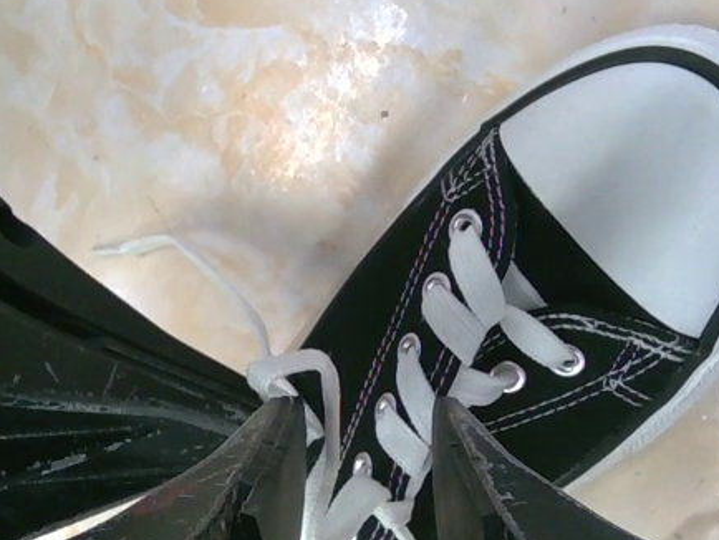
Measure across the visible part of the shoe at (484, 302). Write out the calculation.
True span: about 8.6 cm
Endpoints: (399, 217), (633, 452)
Span in the image = sqrt((633 - 399)^2 + (452 - 217)^2) = 332 px
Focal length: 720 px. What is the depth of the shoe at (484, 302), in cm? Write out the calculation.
Distance from the camera = focal length * true span / span in the image = 720 * 8.6 / 332 = 18.7 cm
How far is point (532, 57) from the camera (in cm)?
20.1
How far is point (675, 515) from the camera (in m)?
0.206
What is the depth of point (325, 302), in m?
0.238
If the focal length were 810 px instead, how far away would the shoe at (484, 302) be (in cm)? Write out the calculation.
Distance from the camera = focal length * true span / span in the image = 810 * 8.6 / 332 = 21.0 cm
